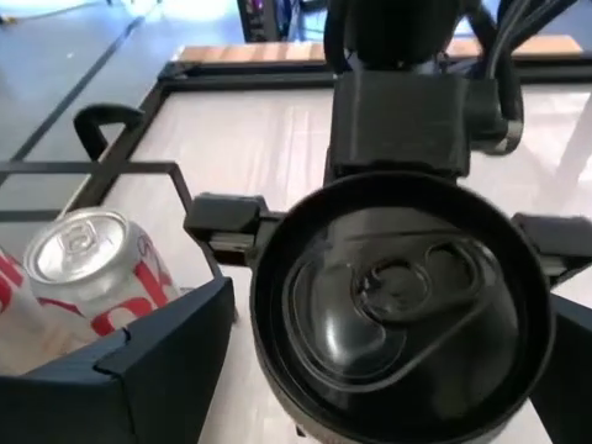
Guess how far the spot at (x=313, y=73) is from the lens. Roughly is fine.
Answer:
686 millimetres
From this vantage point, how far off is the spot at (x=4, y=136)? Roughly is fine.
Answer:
2201 millimetres
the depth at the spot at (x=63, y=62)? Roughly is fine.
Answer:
2781 millimetres
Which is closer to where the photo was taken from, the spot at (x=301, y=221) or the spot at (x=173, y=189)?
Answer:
the spot at (x=301, y=221)
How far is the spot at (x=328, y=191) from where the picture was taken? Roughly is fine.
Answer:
86 millimetres
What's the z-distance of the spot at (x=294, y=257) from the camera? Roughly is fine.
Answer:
83 millimetres
